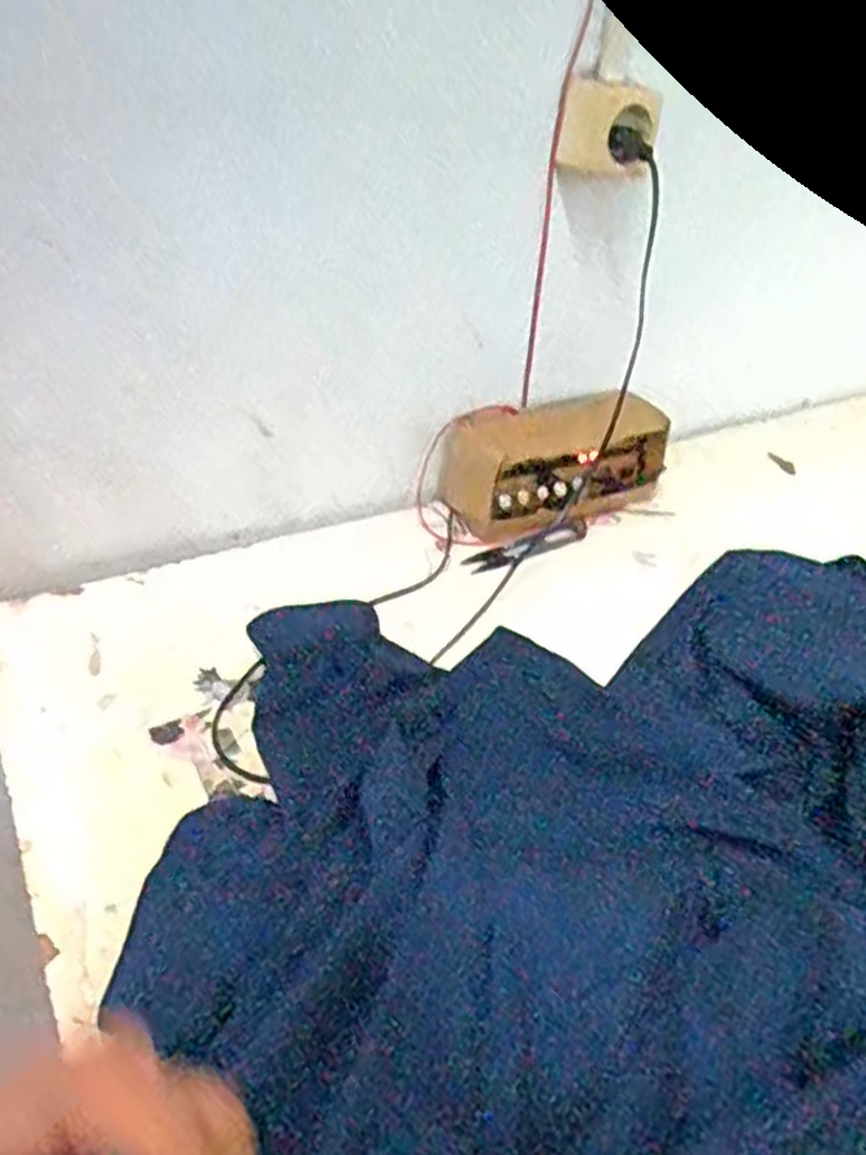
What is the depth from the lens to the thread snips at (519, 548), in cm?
72.4
